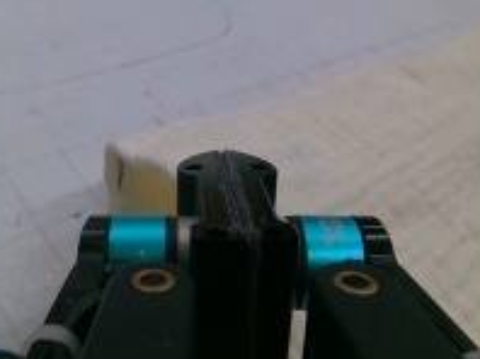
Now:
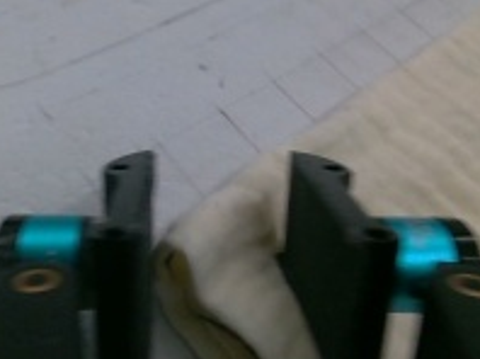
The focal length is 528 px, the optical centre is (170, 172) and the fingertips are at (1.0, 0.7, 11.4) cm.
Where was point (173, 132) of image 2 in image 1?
[122, 129]
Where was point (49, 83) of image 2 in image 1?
[39, 93]
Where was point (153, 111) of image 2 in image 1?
[109, 116]
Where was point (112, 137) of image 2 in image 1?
[79, 128]
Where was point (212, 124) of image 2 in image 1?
[150, 127]
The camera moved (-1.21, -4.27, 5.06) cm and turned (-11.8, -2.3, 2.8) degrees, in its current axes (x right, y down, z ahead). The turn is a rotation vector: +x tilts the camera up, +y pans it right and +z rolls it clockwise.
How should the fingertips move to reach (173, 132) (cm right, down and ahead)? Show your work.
In image 1: (122, 129)
Lens distortion: small
Without the rotation = (122, 129) rotated by (11.8, 2.3, -2.8) degrees = (137, 18)
Parallax in y = 18 - 132 = -114 px
Pixels from centre = 18 - 172 = -154 px
Depth = (focal length * move down - pixels from centre * move ahead) / parallax = (528 * (-4.27) - (-154) * 5.06) / (-114) = (-2254.56 - (-779.24)) / (-114) = -1475.32 / (-114) = 12.9 cm
Right of the camera = (x - centre x) * depth / focal length = (173 - 170) * 12.9 / 528 = 0.1 cm
Down from the camera = (y - centre y) * depth / focal length = (132 - 172) * 12.9 / 528 = -1.0 cm
Offset = (right, down, depth) - fingertips = (0.1, -1.0, 12.9) - (1.0, 0.7, 11.4) = (-0.9, -1.7, 1.5) cm
If I closed now, would that point be between the fingertips? no
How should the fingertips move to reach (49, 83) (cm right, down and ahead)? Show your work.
In image 1: (39, 93)
Lens distortion: small
Without the rotation = (39, 93) rotated by (11.8, 2.3, -2.8) degrees = (48, -16)
Parallax in y = -16 - 83 = -99 px
Pixels from centre = -16 - 172 = -188 px
Depth = (focal length * move down - pixels from centre * move ahead) / parallax = (528 * (-4.27) - (-188) * 5.06) / (-99) = (-2254.56 - (-951.28)) / (-99) = -1303.28 / (-99) = 13.2 cm
Right of the camera = (x - centre x) * depth / focal length = (49 - 170) * 13.2 / 528 = -3.0 cm
Down from the camera = (y - centre y) * depth / focal length = (83 - 172) * 13.2 / 528 = -2.2 cm
Offset = (right, down, depth) - fingertips = (-3.0, -2.2, 13.2) - (1.0, 0.7, 11.4) = (-4.0, -2.9, 1.8) cm
If I closed now, would that point be between the fingertips? no
